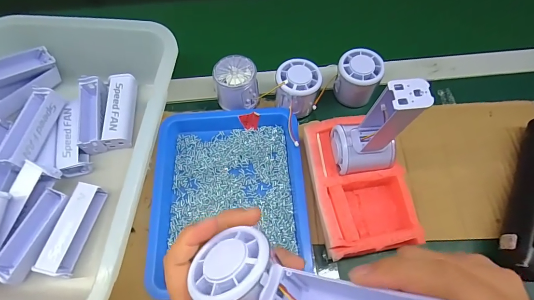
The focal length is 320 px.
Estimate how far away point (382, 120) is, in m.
0.288
